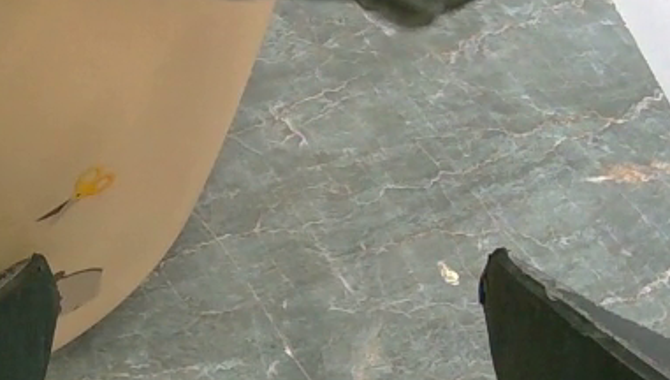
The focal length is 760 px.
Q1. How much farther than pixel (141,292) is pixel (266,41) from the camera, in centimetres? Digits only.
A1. 9.0

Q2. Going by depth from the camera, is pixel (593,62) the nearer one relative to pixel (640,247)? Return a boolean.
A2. False

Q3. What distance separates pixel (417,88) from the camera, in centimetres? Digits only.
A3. 34.0

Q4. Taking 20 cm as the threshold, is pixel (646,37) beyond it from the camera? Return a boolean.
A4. True

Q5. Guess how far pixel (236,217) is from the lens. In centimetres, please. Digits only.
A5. 26.9

